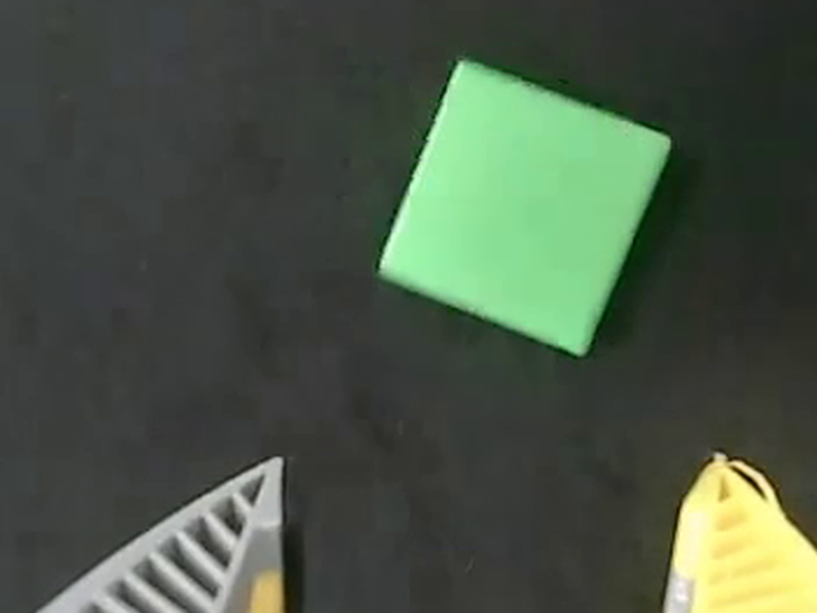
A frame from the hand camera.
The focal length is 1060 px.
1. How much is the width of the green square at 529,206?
About 3.4 cm.
